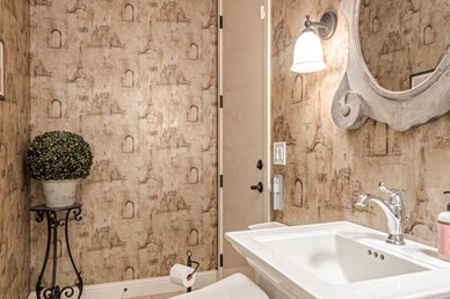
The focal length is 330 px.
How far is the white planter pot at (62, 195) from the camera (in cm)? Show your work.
Edges: (41, 183), (78, 183)
Real size: about 25.7 cm
Size in the image = 78 - 41 = 37 px
Distance from the camera = focal length * real size / size in the image = 330 * 25.7 / 37 = 229.2 cm
